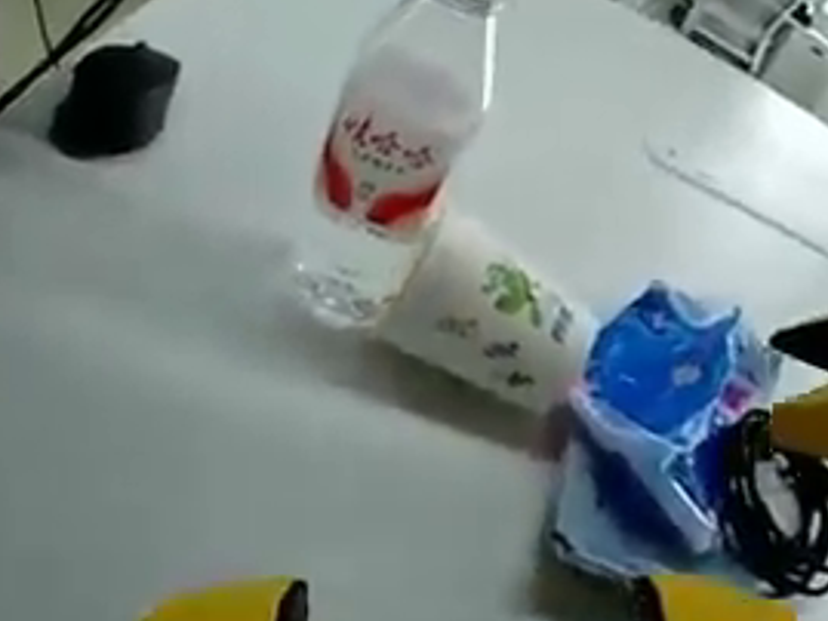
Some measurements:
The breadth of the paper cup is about 6 cm.
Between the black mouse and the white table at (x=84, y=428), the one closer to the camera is the white table.
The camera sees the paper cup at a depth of 25 cm.
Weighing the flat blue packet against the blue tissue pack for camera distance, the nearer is the flat blue packet.
